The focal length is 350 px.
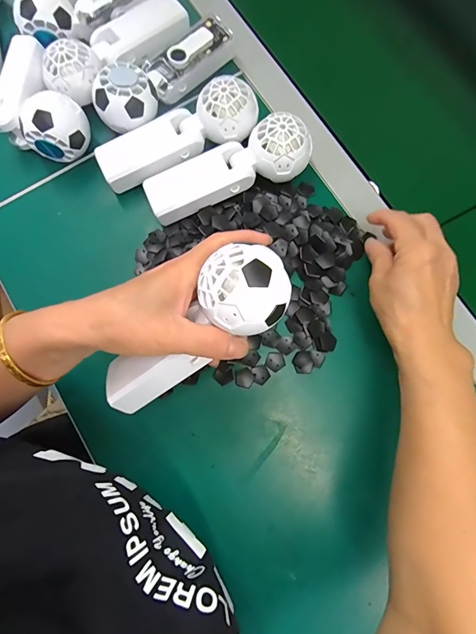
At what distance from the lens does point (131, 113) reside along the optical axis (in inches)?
13.62

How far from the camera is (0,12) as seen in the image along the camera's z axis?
0.426 m

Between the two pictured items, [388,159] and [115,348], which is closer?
[115,348]

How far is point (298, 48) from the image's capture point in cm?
54.0

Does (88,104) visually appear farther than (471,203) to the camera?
No

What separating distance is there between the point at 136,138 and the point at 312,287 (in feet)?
0.775

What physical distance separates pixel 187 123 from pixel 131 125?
57 mm

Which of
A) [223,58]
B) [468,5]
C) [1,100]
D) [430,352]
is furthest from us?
[468,5]

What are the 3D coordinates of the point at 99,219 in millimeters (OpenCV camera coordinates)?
(-156, -110, 394)

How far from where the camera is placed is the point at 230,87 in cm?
33.9

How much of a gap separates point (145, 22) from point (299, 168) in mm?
240

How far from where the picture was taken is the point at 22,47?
14.27 inches

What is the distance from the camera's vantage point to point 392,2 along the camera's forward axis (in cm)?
48.6

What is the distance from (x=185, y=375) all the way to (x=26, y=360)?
11.1 centimetres

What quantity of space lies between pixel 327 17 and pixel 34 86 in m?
0.423

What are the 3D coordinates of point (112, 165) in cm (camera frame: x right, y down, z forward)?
(-12.7, -15.4, 35.5)

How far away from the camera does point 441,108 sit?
526 millimetres

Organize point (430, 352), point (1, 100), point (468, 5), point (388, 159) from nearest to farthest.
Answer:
1. point (430, 352)
2. point (1, 100)
3. point (468, 5)
4. point (388, 159)

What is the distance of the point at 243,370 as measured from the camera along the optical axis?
0.350 metres

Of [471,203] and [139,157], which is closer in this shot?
[139,157]

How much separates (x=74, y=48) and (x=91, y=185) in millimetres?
131

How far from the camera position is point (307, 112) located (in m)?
0.417

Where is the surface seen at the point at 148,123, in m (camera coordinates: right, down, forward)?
(-0.092, -0.199, 0.359)
